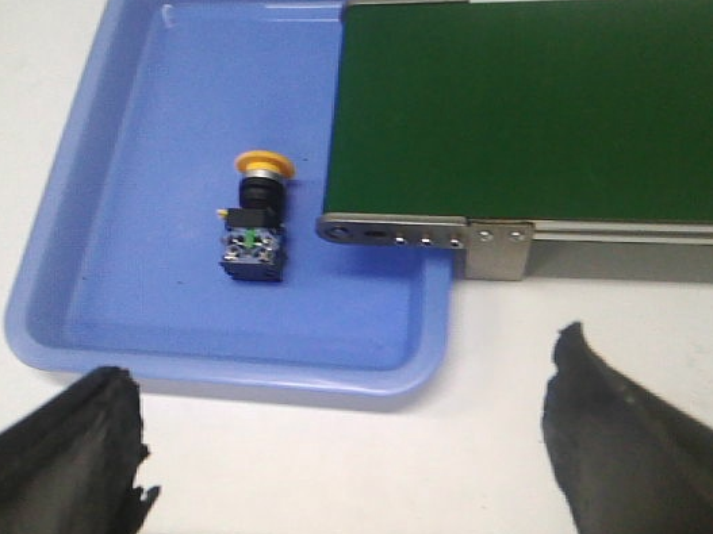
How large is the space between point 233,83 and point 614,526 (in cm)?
44.5

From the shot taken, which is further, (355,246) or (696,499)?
(355,246)

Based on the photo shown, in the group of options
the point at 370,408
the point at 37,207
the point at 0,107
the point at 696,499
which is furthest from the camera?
the point at 0,107

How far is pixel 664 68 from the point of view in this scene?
0.369 metres

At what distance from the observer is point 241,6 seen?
1.682 ft

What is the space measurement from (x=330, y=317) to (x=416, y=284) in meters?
0.055

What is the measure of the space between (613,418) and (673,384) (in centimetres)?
30.6

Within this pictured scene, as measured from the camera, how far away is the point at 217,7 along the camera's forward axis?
515mm

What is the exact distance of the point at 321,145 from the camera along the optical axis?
453 millimetres

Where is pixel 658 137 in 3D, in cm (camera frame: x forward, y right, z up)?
(35.0, 15.7, 6.8)

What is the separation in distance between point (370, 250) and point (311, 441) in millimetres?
121

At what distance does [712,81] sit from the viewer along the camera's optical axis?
36.1 centimetres

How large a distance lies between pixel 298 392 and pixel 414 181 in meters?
0.135

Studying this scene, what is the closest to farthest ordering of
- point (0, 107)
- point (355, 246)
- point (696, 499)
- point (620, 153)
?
1. point (696, 499)
2. point (620, 153)
3. point (355, 246)
4. point (0, 107)

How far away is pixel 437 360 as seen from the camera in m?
0.357

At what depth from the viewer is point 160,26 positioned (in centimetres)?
51.6

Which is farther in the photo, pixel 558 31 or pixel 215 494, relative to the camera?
pixel 558 31

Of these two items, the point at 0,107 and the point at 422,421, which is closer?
the point at 422,421

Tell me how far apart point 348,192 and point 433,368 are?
0.105 m

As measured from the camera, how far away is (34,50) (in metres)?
0.522

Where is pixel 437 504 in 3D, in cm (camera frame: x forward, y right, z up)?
(35.1, 4.2, -12.4)

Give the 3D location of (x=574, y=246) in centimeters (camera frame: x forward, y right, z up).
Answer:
(40.6, 13.2, 1.2)

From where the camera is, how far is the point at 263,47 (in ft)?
1.625
